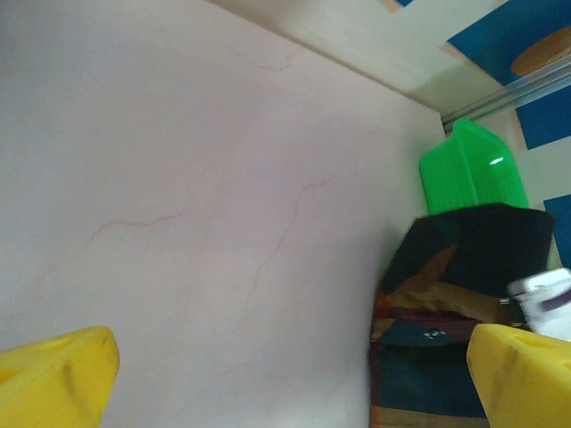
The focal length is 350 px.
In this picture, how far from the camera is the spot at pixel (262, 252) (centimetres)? Roughly 38.8 centimetres
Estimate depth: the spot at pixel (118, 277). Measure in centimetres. Roughly 28.9 centimetres
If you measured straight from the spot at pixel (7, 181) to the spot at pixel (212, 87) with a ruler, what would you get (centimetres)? Roughly 22.7 centimetres
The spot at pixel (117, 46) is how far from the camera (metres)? Roughly 0.343 metres
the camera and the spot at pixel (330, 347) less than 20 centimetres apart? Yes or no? No
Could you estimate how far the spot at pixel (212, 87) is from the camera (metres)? Roughly 0.405 metres
